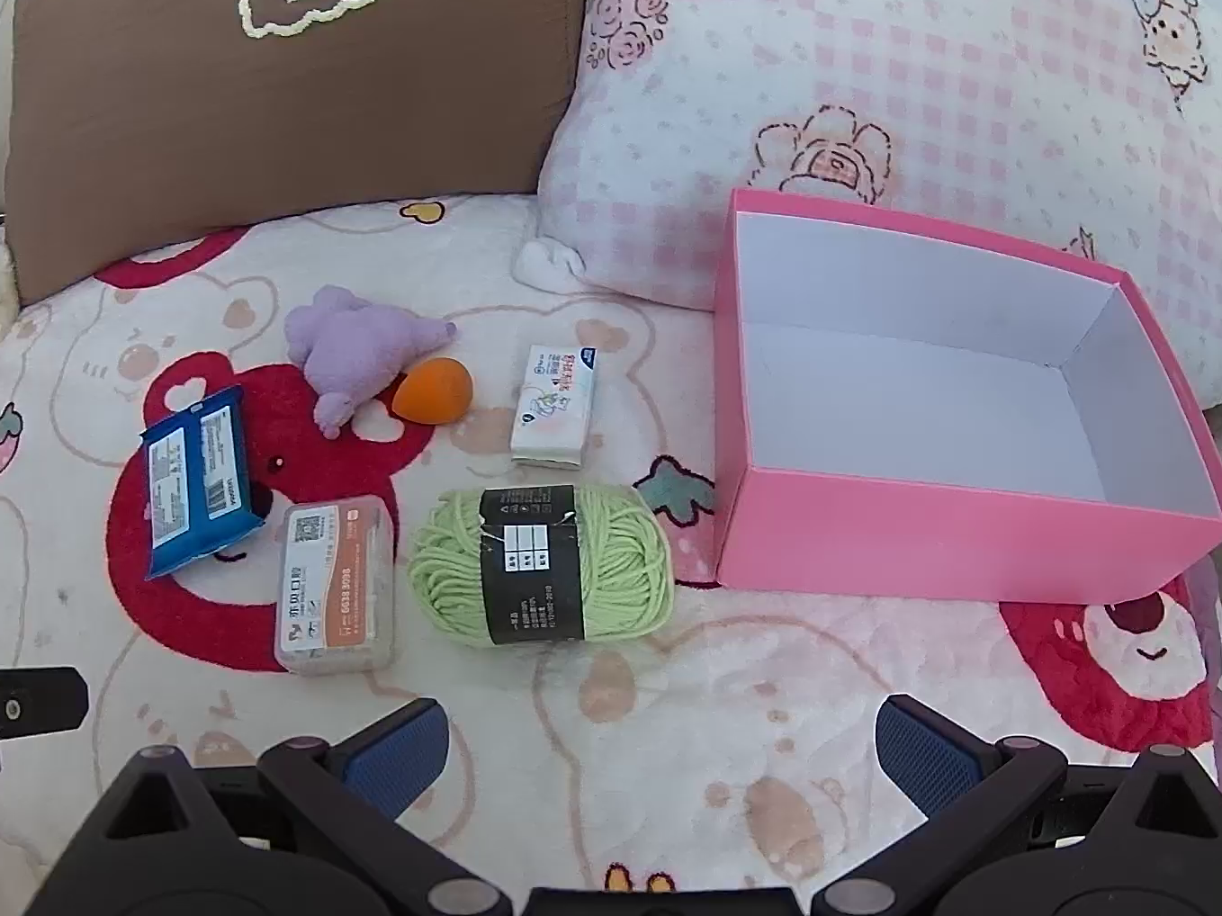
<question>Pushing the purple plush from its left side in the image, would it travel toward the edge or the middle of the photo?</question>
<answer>the middle</answer>
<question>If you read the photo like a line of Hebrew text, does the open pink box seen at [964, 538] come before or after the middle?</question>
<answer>before</answer>
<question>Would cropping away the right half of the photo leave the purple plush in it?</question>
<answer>yes</answer>
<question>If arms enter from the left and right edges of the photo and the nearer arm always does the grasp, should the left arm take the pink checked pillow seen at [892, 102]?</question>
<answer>no</answer>
